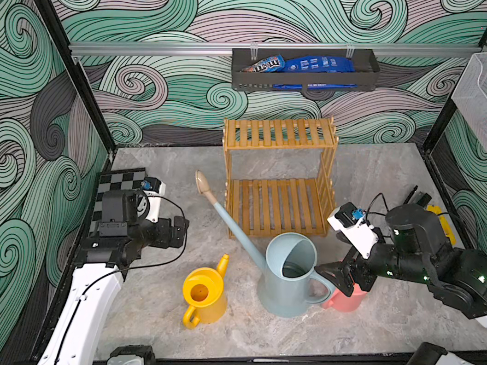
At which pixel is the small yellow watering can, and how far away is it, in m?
(205, 298), 0.759 m
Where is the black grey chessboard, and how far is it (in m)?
(130, 180), 1.088 m
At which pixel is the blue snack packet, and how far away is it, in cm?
(343, 64), 94.0 cm
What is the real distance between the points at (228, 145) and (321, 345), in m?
0.542
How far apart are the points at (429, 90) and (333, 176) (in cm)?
41.9
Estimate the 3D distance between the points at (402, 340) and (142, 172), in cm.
88.9
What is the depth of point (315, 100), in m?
1.144
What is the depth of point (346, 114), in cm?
118.0
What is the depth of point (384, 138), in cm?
125.4
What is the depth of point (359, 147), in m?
1.238
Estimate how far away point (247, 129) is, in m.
1.211
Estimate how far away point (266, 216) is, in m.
1.028
